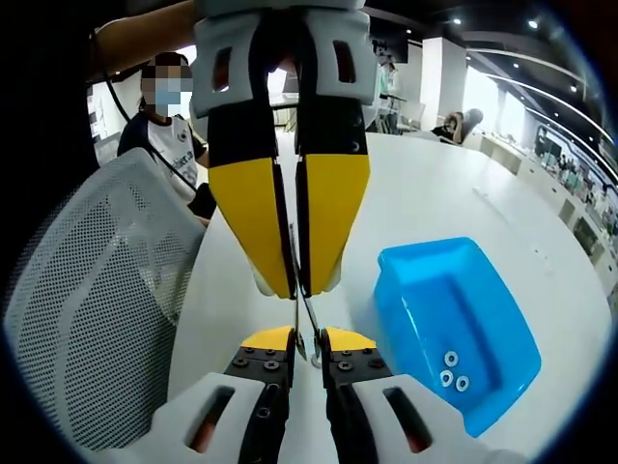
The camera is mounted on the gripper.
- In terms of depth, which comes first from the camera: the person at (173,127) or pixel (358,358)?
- Pixel (358,358).
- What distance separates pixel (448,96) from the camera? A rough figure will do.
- 2536 millimetres.
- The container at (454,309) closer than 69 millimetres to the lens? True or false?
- False.
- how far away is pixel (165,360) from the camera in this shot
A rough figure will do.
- 144 millimetres.
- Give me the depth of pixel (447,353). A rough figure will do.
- 130 millimetres.
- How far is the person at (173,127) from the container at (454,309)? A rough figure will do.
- 949 millimetres.
